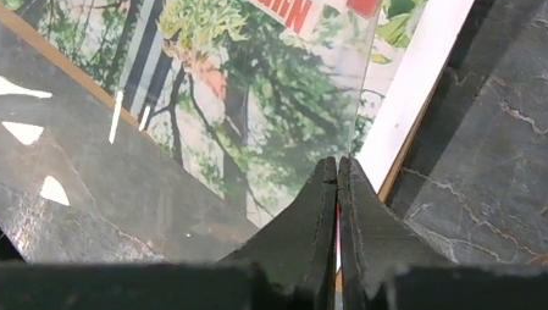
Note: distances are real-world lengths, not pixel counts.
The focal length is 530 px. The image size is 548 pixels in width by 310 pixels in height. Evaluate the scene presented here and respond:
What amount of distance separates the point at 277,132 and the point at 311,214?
11.9cm

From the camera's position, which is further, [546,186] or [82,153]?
[82,153]

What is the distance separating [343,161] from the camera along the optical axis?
137 millimetres

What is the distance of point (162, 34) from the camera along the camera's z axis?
0.849ft

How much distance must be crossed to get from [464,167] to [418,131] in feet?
0.07

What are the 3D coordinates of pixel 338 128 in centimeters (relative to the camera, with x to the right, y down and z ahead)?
(2.5, -1.0, 19.9)

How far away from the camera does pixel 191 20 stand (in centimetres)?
24.4

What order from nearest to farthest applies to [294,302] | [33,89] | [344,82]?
[294,302] < [344,82] < [33,89]

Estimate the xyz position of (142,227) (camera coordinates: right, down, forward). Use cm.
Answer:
(-6.6, 3.6, 28.3)

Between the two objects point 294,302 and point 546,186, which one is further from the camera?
point 546,186

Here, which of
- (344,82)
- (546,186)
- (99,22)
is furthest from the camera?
(99,22)

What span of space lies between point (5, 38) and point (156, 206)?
16.7cm

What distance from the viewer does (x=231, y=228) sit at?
245 mm

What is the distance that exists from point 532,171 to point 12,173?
0.995 ft

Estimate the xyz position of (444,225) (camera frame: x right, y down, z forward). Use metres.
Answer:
(0.064, 0.026, 0.194)

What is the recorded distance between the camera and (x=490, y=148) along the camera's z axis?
0.600 ft

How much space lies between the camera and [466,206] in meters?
0.19

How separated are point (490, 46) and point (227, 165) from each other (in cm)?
12.2

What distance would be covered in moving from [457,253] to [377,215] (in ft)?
0.35

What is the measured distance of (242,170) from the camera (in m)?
0.23

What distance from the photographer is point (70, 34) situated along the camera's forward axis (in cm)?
30.8

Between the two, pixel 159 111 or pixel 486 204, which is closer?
pixel 486 204

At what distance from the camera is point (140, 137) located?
0.914 feet
